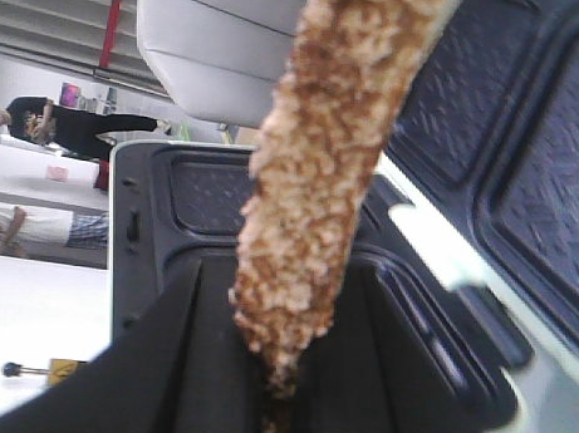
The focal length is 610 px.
The real-world distance between the surface at (410, 382) and the surface at (279, 109) is approximately 4.0 centimetres.
From where the picture was taken, the surface at (312, 407) is about 7.9 centimetres away.
The surface at (153, 237) is at a depth of 31.5 centimetres.
The z-distance from the camera to the surface at (410, 382) is 8.3 centimetres.
